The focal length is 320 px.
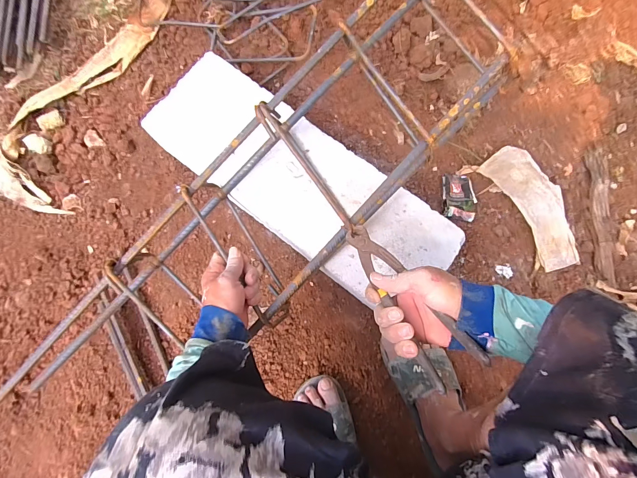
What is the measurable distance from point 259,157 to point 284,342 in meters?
0.348

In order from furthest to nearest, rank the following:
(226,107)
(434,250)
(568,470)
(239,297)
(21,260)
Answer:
(21,260)
(226,107)
(434,250)
(239,297)
(568,470)

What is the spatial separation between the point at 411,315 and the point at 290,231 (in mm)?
268

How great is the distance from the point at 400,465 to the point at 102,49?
1.158 metres

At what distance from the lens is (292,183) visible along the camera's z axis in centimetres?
57.3

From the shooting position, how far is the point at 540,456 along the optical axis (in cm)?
19.3

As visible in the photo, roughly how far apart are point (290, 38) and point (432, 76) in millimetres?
337

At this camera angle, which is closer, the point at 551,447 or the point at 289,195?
the point at 551,447

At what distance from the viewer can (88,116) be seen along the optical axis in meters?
0.822

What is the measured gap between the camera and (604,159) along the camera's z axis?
2.500 ft

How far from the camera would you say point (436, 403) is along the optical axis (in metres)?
0.492

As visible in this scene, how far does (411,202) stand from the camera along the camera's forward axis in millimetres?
566

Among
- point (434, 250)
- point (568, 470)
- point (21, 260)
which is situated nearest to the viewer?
point (568, 470)

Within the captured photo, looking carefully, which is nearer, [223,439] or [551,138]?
[223,439]

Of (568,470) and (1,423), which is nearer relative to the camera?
(568,470)

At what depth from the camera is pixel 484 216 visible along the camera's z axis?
0.717m

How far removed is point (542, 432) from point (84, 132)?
103.3 cm

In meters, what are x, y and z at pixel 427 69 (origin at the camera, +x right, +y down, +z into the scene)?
(0.267, -0.417, 0.789)

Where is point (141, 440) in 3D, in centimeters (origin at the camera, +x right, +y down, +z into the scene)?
(-10.3, 11.7, 18.6)

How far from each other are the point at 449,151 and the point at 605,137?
15.39 inches

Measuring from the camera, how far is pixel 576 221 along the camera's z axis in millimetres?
737

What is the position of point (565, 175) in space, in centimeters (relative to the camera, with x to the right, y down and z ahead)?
(58.8, -15.2, 76.6)

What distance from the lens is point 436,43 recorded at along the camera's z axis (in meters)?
0.776
